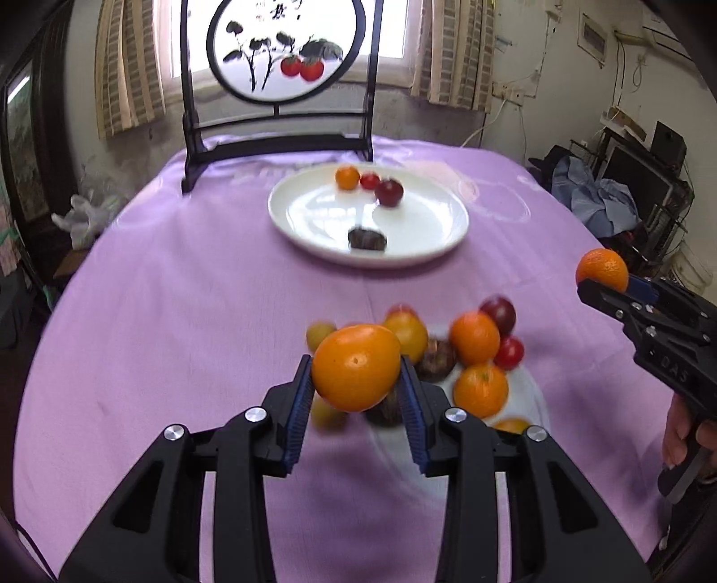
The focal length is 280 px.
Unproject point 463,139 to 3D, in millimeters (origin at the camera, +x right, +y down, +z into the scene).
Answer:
(495, -714, 1044)

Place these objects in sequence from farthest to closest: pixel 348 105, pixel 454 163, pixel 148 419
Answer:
1. pixel 348 105
2. pixel 454 163
3. pixel 148 419

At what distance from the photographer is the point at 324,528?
12.6 cm

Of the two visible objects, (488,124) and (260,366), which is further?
(488,124)

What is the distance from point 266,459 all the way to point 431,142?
51.09 inches

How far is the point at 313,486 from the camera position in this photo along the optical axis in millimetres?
146

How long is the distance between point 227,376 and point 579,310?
0.40 metres

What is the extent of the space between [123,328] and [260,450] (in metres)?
0.25

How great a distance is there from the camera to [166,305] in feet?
0.76

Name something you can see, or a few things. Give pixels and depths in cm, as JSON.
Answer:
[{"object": "purple tablecloth", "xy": [179, 314], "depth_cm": 22.8}]

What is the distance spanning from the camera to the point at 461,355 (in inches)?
7.91

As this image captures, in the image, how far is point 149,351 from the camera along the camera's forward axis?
0.645ft

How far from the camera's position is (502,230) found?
1.205 feet

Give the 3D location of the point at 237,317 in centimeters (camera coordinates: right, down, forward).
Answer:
(-10.7, 2.0, 23.4)

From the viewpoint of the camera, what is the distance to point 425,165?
49.5 centimetres

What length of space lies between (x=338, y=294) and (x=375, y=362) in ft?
0.54

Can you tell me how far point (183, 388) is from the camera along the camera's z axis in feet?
0.59
